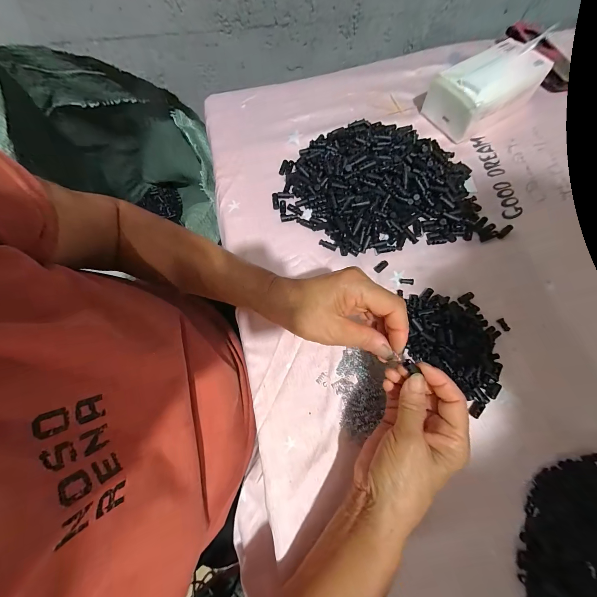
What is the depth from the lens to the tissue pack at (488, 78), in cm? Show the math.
Edges: (424, 101), (555, 27)
Real size parallel to the image plane ≈ 23.9 cm
Apparent size = sqrt((555 - 424)^2 + (101 - 27)^2) = 150 px
Focal length ≈ 270 px
Distance from the camera = focal length * real size / apparent size = 270 * 23.9 / 150 = 43.0 cm
